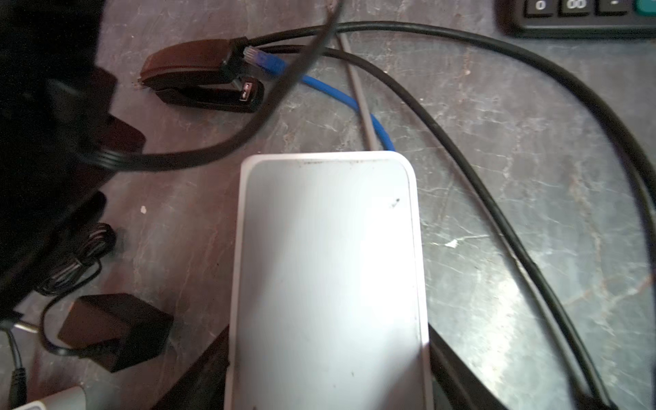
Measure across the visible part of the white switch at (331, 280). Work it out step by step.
True size ≈ 6.9 cm
Endpoints: (232, 280), (424, 280)
Size in pixels = 424 − 232 = 192 px
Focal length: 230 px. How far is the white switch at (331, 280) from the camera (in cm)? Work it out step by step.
Depth = focal length × true size ÷ size in pixels = 230 × 6.9 ÷ 192 = 8.3 cm
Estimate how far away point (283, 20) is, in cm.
22.9
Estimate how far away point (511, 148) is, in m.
0.16
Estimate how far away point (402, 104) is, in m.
0.18
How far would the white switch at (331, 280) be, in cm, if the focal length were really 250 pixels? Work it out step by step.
Depth = focal length × true size ÷ size in pixels = 250 × 6.9 ÷ 192 = 9.0 cm
